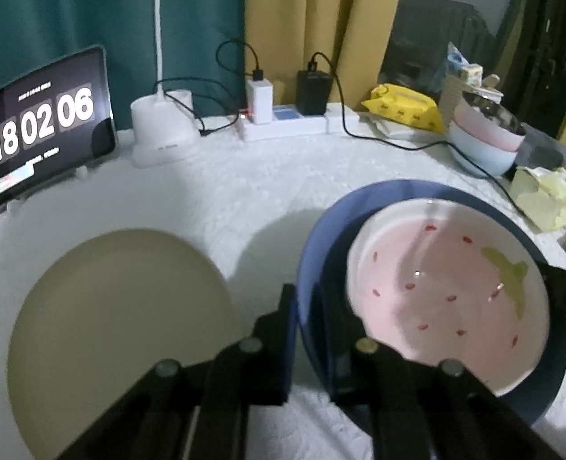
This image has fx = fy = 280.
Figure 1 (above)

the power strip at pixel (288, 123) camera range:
0.377 meters
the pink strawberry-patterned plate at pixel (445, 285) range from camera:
0.158 meters
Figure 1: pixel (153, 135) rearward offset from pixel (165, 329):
0.167 meters
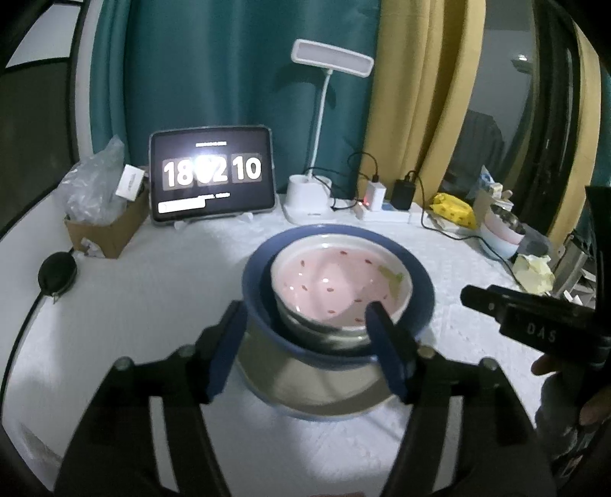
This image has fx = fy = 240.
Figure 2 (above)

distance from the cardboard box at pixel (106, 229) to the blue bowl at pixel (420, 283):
0.412 meters
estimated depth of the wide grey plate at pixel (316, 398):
0.185 meters
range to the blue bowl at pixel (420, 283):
0.192 meters
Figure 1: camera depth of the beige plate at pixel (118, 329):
0.166 meters
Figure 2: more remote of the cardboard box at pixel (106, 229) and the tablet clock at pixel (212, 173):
The tablet clock
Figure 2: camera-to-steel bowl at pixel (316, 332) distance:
0.157 meters
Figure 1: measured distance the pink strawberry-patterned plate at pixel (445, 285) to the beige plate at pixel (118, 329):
0.233 meters
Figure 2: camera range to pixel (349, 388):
0.198 meters
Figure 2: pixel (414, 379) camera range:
0.066 meters
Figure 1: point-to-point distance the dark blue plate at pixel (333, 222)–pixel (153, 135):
0.308 meters
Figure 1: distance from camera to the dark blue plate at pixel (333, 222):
0.146 meters
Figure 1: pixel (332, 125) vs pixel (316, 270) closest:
Pixel (316, 270)
